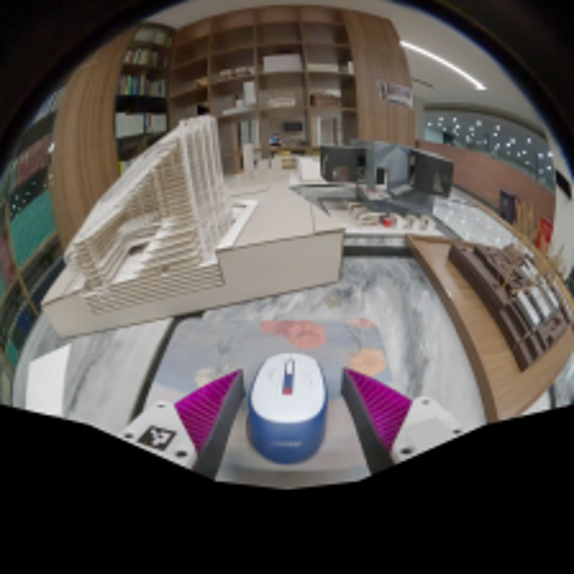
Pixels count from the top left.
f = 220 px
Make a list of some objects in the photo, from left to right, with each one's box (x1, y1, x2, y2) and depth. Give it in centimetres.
- white architectural model: [64, 115, 233, 313], 27.1 cm
- floral mouse pad: [144, 318, 392, 410], 24.3 cm
- blue and white computer mouse: [246, 354, 328, 464], 15.5 cm
- black computer monitor: [320, 146, 366, 182], 48.0 cm

